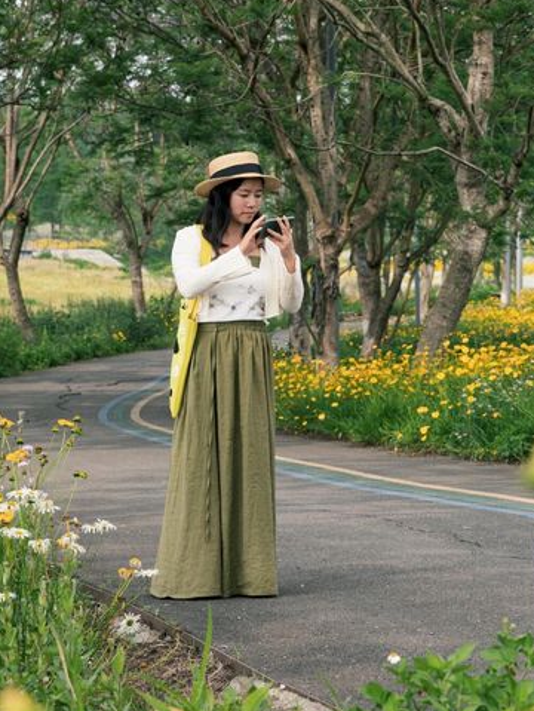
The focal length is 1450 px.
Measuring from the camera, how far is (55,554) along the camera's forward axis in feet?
24.1

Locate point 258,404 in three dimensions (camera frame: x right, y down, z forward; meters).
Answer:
(-0.04, 0.23, 6.82)

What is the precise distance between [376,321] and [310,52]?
6.51m

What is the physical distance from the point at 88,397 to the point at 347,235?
244 inches

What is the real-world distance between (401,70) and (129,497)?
25.0ft

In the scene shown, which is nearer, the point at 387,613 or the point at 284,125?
the point at 387,613

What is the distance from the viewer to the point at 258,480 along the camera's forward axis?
6761 millimetres

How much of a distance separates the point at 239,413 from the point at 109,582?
1145 millimetres

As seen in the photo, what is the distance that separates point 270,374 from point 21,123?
2826 cm

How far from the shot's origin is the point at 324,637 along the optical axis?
5.93 meters

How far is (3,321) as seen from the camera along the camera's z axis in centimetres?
3639

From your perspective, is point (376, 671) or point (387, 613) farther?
point (387, 613)

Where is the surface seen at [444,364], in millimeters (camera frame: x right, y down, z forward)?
(2103, 105, 17239)

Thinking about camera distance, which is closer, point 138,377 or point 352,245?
point 352,245

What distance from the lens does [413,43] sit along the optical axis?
18563 millimetres

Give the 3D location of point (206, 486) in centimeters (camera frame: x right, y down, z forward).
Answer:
(-28, 60, 674)

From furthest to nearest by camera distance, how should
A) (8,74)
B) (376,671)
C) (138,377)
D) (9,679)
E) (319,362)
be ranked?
(138,377), (8,74), (319,362), (376,671), (9,679)

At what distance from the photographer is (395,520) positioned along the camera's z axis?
9483mm

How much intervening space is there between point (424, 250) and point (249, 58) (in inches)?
286

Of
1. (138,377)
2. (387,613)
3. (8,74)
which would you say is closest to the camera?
(387,613)

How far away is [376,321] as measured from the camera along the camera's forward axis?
24.8 meters

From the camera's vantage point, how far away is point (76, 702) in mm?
3685

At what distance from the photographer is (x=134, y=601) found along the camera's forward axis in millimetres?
6632
